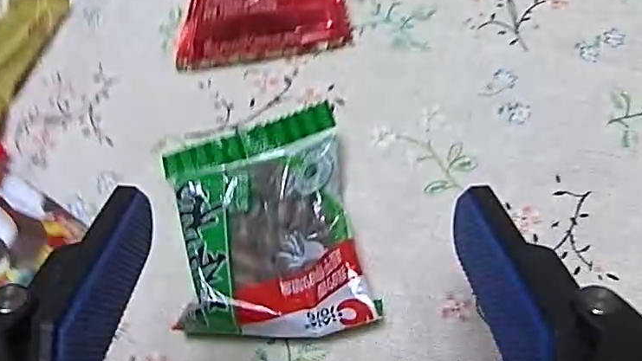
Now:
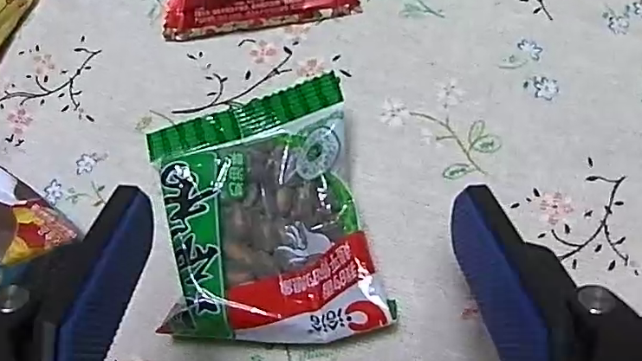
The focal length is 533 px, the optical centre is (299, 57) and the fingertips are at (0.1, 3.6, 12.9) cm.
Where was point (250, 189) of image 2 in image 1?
[254, 203]
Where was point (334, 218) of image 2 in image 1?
[328, 228]
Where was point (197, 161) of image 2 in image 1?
[208, 179]
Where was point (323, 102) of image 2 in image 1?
[318, 127]
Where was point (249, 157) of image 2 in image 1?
[253, 175]
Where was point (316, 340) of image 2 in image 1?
[312, 334]
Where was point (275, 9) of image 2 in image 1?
[276, 42]
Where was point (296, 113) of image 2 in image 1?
[295, 137]
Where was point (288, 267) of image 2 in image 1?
[287, 270]
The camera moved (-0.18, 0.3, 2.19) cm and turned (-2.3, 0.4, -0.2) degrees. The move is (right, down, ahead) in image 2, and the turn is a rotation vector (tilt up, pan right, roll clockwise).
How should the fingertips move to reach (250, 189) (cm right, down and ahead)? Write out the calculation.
Same point in image 1: (254, 203)
Lens distortion: small
With the camera's turn undone = (254, 203) rotated by (2.3, -0.4, 0.2) degrees = (250, 180)
Disparity in y = 180 - 189 = -9 px, too small to triangulate
Depth ≈ 14.4 cm
Right of the camera = (x - centre x) · depth / focal length = (250 - 299) · 14.4 / 533 = -1.3 cm
Down from the camera = (y - centre y) · depth / focal length = (189 - 57) · 14.4 / 533 = 3.6 cm
From the fingertips = (right, down, depth) - fingertips = (-1.3, 3.6, 14.4) - (0.1, 3.6, 12.9) = (-1.4, 0.0, 1.5) cm
Would closing now pinch that exact spot? maybe
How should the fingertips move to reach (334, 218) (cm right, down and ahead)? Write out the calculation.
Same point in image 1: (328, 228)
Lens distortion: too large to triangulate
Depth ≈ 13.7 cm
Right of the camera ≈ 0.9 cm
Down from the camera ≈ 4.3 cm
From the fingertips = (right, down, depth) - fingertips = (0.9, 4.3, 13.7) - (0.1, 3.6, 12.9) = (0.8, 0.7, 0.8) cm
Would closing now pinch that exact spot? maybe
